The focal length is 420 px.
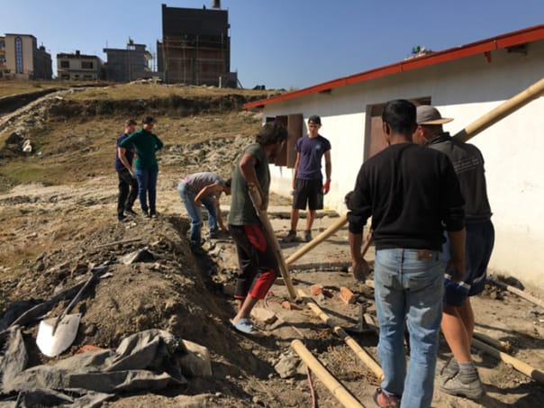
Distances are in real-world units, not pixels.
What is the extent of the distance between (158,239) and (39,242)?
11.1 ft

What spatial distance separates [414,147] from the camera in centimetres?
222

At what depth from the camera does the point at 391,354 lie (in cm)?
247

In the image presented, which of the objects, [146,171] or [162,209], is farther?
[162,209]

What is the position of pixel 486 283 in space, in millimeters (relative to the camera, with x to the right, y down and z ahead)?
(2603, 961, 5121)

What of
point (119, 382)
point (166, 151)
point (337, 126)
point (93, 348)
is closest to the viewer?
point (119, 382)

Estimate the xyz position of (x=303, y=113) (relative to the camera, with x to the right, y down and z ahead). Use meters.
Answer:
(0.77, -2.24, 10.52)

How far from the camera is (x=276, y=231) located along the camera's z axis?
292 inches

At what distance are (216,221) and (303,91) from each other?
14.7ft

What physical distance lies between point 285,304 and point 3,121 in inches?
1022

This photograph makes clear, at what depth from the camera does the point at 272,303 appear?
179 inches

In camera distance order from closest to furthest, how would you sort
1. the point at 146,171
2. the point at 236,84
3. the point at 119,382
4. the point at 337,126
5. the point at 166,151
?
the point at 119,382 → the point at 146,171 → the point at 337,126 → the point at 166,151 → the point at 236,84

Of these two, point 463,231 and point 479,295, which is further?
point 479,295

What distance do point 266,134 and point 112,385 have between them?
7.02 ft

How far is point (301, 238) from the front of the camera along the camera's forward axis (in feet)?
22.4

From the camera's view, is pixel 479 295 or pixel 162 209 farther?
pixel 162 209

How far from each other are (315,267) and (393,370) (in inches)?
126

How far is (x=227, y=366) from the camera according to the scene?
2949mm

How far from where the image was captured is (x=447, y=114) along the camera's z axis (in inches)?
237

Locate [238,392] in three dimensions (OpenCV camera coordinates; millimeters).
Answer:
(-214, 1195, 2684)

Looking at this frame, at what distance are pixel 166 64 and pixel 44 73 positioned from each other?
105ft

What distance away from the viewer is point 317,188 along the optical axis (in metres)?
6.54

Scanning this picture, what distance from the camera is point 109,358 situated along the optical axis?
8.06 feet
